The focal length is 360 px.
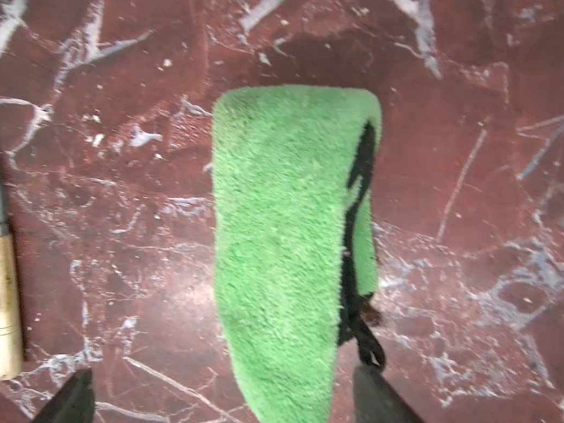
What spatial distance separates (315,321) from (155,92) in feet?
0.55

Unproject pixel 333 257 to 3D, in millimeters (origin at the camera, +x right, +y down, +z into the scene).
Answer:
(21, 18, 170)

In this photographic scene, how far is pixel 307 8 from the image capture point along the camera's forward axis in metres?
0.20

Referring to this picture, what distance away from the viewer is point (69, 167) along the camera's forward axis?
26.2 centimetres

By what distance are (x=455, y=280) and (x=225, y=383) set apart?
0.567 ft

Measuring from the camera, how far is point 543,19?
0.19 metres

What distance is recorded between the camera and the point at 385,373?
25.5 cm

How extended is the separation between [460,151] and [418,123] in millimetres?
25

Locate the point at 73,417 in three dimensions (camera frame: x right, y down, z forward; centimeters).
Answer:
(-4.5, 4.1, 7.5)

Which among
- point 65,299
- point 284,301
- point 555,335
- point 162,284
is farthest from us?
point 65,299

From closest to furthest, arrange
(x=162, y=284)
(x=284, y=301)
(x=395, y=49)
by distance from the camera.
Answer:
(x=284, y=301) → (x=395, y=49) → (x=162, y=284)

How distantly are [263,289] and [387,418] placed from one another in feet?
0.36

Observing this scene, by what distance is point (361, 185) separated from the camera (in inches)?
7.21

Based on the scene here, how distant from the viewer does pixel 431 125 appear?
0.21m

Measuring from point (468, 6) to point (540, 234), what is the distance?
0.380 ft

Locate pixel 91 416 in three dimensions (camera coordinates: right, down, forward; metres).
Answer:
(-0.046, 0.045, 0.084)

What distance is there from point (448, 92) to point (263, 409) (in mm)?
181

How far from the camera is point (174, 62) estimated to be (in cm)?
22.6

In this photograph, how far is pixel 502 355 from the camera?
9.36 inches

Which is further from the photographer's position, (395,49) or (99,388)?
(99,388)

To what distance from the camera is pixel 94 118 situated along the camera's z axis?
24.7cm

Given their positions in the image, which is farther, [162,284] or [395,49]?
[162,284]

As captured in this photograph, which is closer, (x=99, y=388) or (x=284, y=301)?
(x=284, y=301)
